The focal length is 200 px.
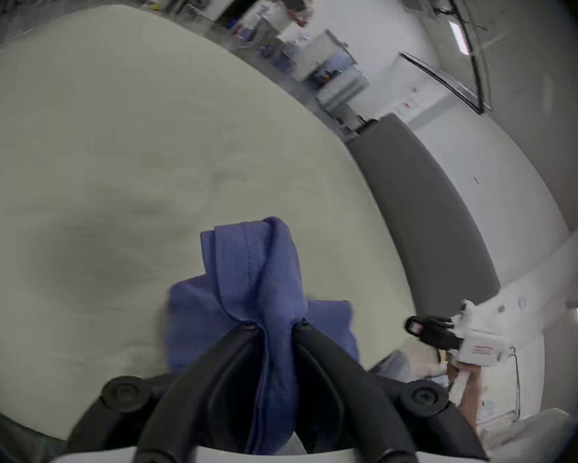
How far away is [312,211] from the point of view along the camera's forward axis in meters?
0.55

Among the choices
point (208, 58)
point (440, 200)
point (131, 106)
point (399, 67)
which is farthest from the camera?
point (399, 67)

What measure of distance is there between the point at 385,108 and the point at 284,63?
4.92 meters

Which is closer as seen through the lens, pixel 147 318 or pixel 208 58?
pixel 147 318

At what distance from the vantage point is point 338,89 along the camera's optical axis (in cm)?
560.3

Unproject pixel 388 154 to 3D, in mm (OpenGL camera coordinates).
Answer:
(713, 540, -1275)

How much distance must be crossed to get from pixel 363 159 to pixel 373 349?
134.5cm

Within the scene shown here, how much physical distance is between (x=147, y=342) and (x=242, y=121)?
55.4 centimetres

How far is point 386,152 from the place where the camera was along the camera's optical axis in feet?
4.24

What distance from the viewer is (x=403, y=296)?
851mm

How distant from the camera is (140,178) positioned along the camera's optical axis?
230 millimetres

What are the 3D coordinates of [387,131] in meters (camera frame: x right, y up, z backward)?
(0.753, 0.747, -1.310)

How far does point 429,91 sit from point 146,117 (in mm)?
9834

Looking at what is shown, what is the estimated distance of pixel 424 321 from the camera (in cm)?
32.2

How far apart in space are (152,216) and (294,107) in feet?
3.56

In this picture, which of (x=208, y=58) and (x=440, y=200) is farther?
(x=440, y=200)

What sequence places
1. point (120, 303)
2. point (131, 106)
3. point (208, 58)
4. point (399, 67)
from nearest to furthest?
point (120, 303), point (131, 106), point (208, 58), point (399, 67)

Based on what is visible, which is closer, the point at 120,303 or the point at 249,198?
the point at 120,303

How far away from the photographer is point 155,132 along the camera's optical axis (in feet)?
0.92

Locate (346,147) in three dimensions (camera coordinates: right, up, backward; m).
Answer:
(0.483, 0.692, -1.555)

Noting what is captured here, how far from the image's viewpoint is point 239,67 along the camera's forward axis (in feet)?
2.56

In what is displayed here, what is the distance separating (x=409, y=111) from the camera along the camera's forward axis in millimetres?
6330

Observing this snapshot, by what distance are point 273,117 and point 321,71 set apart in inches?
316.52
